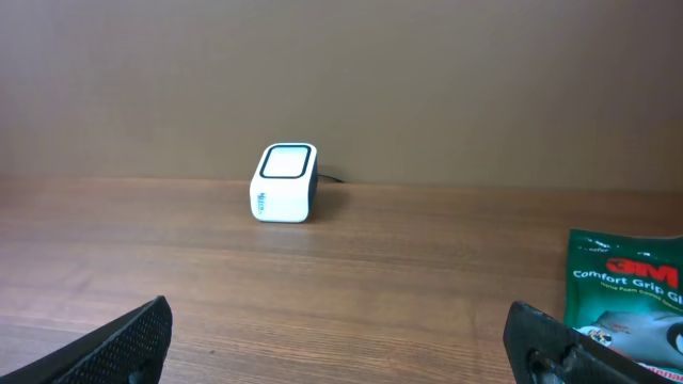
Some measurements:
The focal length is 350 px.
How far off is the scanner from the hand's fingertips? In inches, please.
Approximately 16.6 in.

How far does the arm still need to advance before the fingertips are even with the green packet? In inches, please.
Approximately 7.3 in.

